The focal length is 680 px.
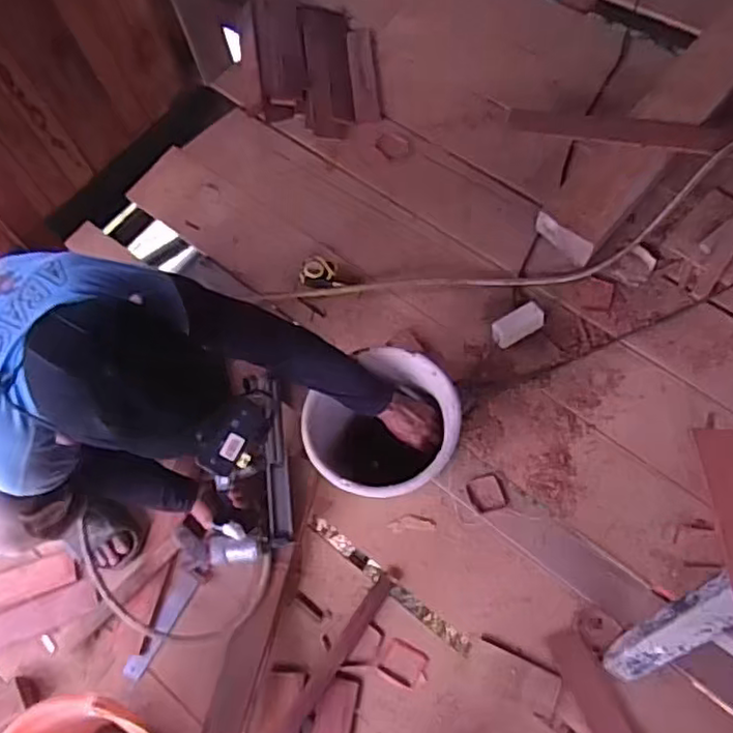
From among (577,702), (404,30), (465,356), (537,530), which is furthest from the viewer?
(404,30)

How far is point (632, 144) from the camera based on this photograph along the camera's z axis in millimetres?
1471

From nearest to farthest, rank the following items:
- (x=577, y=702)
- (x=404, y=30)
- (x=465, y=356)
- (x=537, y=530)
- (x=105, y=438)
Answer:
1. (x=105, y=438)
2. (x=577, y=702)
3. (x=537, y=530)
4. (x=465, y=356)
5. (x=404, y=30)

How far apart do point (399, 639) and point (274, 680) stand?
0.24 m

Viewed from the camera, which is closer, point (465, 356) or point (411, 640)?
point (411, 640)

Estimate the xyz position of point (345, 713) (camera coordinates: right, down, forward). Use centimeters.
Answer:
(-3.8, 61.8, 120.6)

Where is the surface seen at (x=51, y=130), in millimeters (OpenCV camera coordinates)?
(-699, -522, 1503)

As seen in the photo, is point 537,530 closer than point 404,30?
Yes

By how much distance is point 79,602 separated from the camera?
51.83 inches

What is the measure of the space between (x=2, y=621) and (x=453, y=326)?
1.08 meters

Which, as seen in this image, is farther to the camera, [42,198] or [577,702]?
[42,198]

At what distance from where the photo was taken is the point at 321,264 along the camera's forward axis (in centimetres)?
150.3

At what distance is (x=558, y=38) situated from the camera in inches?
63.81

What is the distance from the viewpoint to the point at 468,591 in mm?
1258

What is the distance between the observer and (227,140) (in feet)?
5.45

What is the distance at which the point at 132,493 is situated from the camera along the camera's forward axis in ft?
4.03

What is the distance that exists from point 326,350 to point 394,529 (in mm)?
377

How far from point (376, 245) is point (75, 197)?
0.74 meters

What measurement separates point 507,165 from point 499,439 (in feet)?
2.09

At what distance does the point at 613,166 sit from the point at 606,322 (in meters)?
0.35

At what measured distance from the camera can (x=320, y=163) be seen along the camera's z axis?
5.297ft

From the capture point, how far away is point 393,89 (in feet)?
5.44

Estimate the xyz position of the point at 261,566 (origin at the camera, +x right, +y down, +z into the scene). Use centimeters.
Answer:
(-19.9, 37.8, 128.1)
